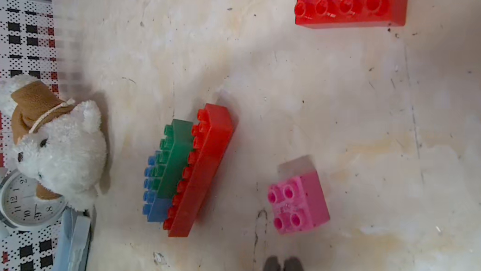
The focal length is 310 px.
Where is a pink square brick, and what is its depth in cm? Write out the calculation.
Position in the image: (296, 199)
Opposite edges: (273, 211), (324, 197)
Size in pixels = √((324 − 273)² + (211 − 197)²) = 53 px
Real size ≈ 3.6 cm
Depth = focal length × real size / size in pixels = 310 × 3.6 / 53 = 21.1 cm
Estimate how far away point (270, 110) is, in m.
0.25
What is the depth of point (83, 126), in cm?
46.4
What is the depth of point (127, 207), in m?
0.44
